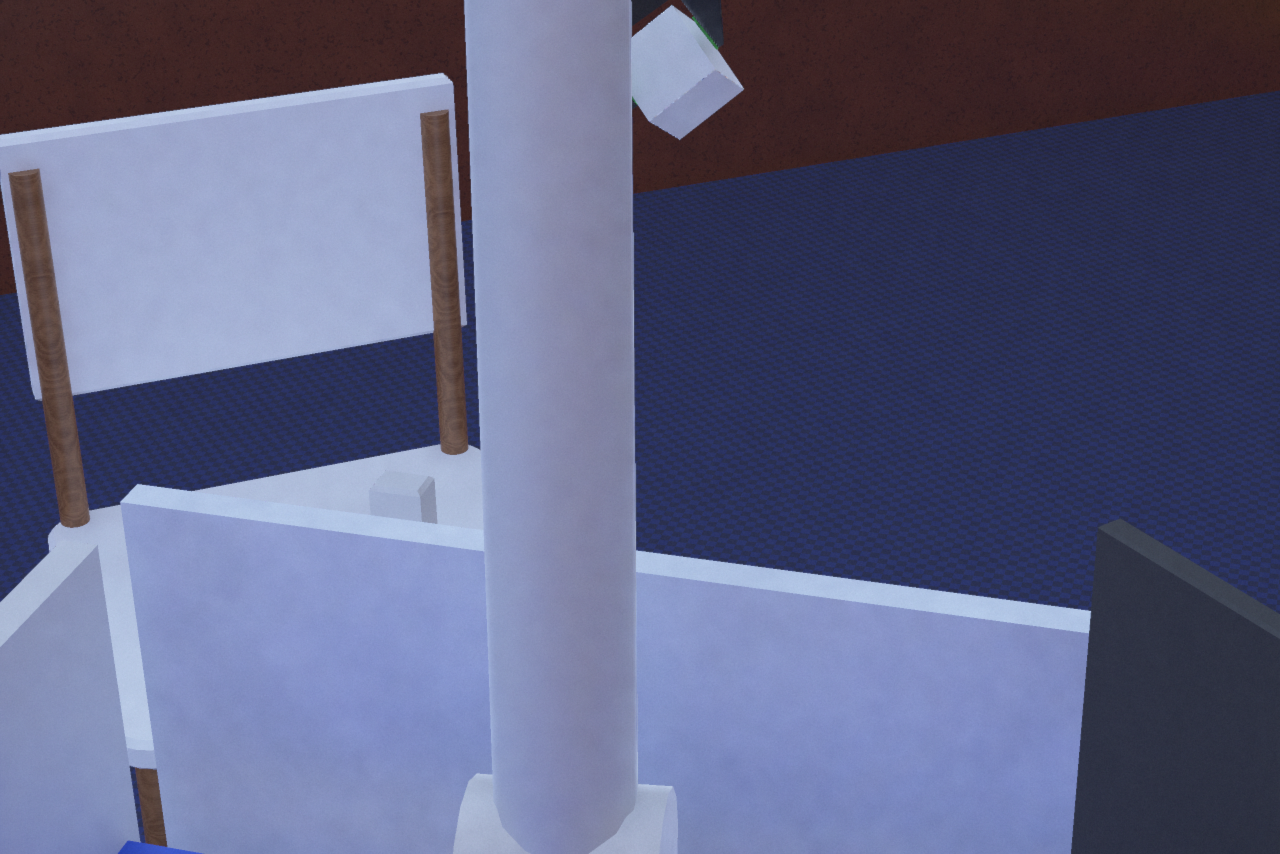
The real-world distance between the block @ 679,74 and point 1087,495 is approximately 2.03 metres.
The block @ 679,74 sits 1.30 metres from the camera.
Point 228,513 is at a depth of 1.24 metres.
